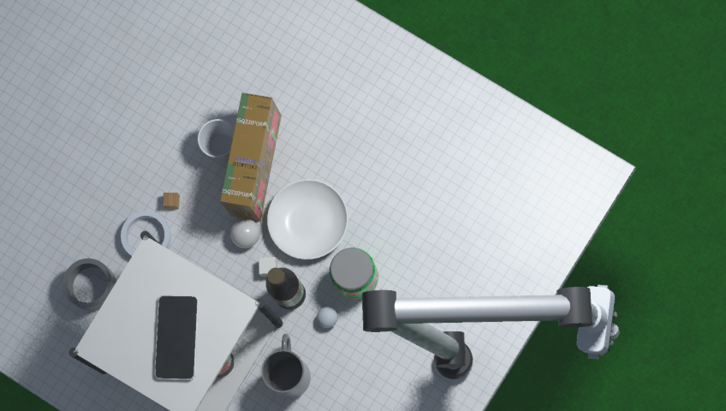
Give the depth of the phone at pixel (x=176, y=337) relative to the camera.
Answer: Approx. 401 cm.
What's the camera depth reading for point (x=148, y=243)?
Answer: Approx. 405 cm.
What's the z-distance of the bottle at pixel (x=285, y=288) from the camera?
Answer: Approx. 412 cm.
Between point (x=557, y=6) and point (x=443, y=174), which is at greater depth?
Answer: Point (x=557, y=6).
In the actual world, the phone at pixel (x=176, y=337) is how far from the bowl at pixel (x=307, y=218)?
Answer: Approx. 44 cm.
If I drew a straight line from point (x=443, y=174) to the block at pixel (x=266, y=265), how long would it be?
Answer: Approx. 38 cm.
Find the depth of the block at pixel (x=266, y=265).
Answer: Approx. 428 cm.
dist the bottle at pixel (x=285, y=288) to point (x=132, y=333)?
Answer: Approx. 30 cm.
